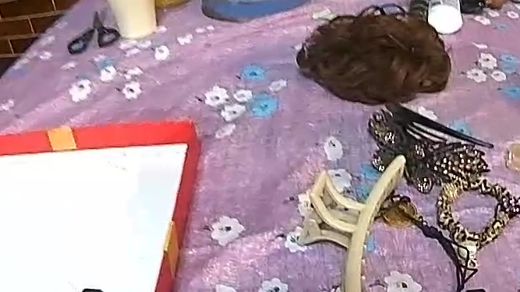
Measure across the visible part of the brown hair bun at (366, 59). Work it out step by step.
Physical size: about 14.7 cm
Endpoints: (296, 59), (449, 59)
Size in pixels = 449 - 296 = 153 px
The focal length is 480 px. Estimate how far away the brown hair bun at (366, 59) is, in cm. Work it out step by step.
Distance = focal length * physical size / size in pixels = 480 * 14.7 / 153 = 46.1 cm
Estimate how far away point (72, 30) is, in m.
0.645
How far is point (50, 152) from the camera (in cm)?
39.2
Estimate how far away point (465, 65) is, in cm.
48.7
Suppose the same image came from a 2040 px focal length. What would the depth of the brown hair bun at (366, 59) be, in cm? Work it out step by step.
Distance = focal length * physical size / size in pixels = 2040 * 14.7 / 153 = 196.0 cm
